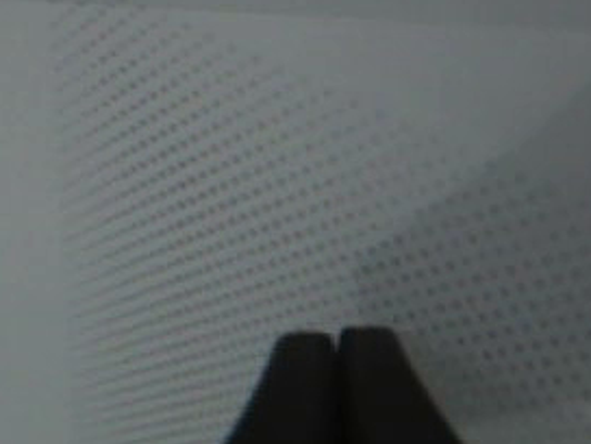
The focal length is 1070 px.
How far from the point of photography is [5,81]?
158 millimetres

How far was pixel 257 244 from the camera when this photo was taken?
138 millimetres

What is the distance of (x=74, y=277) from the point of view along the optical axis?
6.52 inches

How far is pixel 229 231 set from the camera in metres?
0.140

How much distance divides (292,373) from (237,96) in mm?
40

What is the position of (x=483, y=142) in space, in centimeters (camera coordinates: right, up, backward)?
(2.0, 0.8, -11.3)

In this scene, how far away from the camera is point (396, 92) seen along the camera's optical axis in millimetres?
118

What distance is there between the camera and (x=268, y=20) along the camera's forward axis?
4.91 inches

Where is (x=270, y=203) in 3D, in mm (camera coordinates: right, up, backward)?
(-3, 2, -134)

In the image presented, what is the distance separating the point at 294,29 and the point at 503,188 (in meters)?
0.031

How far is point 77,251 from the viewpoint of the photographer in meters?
0.162

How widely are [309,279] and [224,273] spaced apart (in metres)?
0.015

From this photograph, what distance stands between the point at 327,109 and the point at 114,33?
3.4 centimetres

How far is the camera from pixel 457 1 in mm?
111

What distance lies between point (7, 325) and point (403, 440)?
0.108 m

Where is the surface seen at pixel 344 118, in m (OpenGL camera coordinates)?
(0.006, 0.012, -0.123)

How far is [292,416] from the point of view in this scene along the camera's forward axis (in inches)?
3.85
